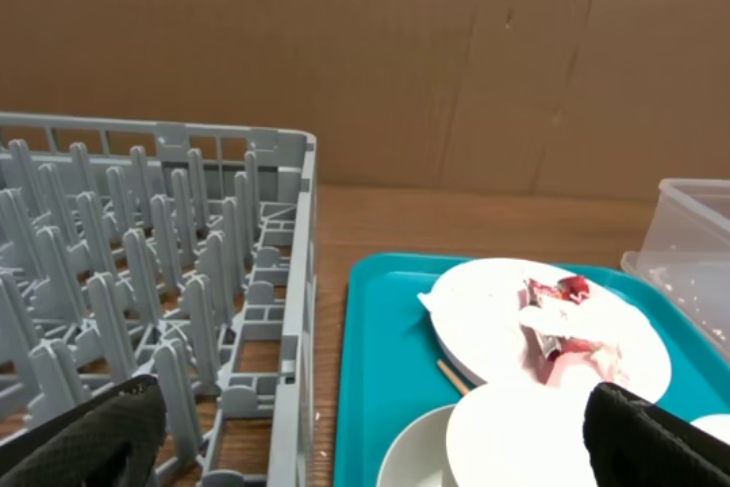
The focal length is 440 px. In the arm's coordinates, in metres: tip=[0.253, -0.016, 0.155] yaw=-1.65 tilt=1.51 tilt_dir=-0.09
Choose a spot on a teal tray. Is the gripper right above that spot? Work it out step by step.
Teal tray: pixel (395, 386)
Spot straight below the gripper: below the picture
Gap right in the picture ~ 0.033 m
Gap up in the picture ~ 0.153 m
Picture right, in the arm's axes = (cos(yaw), sin(yaw)) = (cos(-1.65), sin(-1.65)) = (-0.079, -0.997)
Picture up, in the arm's axes = (-sin(yaw), cos(yaw)) = (0.997, -0.079)
Move = gap right * picture right + gap up * picture up = 0.033 * (-0.079, -0.997) + 0.153 * (0.997, -0.079) = (0.150, -0.045) m
Target = tip + move = (0.253, -0.016) + (0.150, -0.045) = (0.403, -0.061) m
Length of the move = sqrt(0.150**2 + (-0.045)**2) = 0.157 m
Lined up (within 0.02 m)? 0.157 >= 0.02, so no
